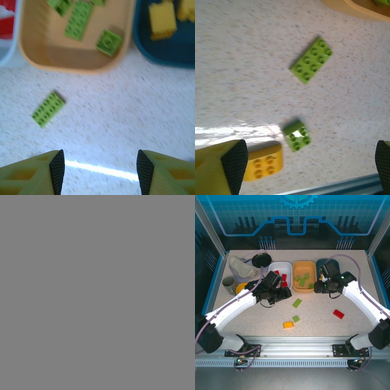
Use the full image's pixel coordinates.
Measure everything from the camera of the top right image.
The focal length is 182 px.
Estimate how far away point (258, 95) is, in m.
0.239
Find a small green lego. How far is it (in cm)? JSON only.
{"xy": [296, 135], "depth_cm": 25.3}
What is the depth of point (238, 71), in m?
0.222
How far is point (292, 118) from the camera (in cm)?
26.8
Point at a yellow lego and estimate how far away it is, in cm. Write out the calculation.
Pixel: (263, 162)
Opposite edges: (258, 150), (266, 176)
Size in the image = √((266 − 258)² + (176 − 150)²) = 27 px
Actual size ≈ 3.6 cm
Distance from the camera = focal length × actual size ÷ size in the image = 182 × 3.6 ÷ 27 = 24.3 cm
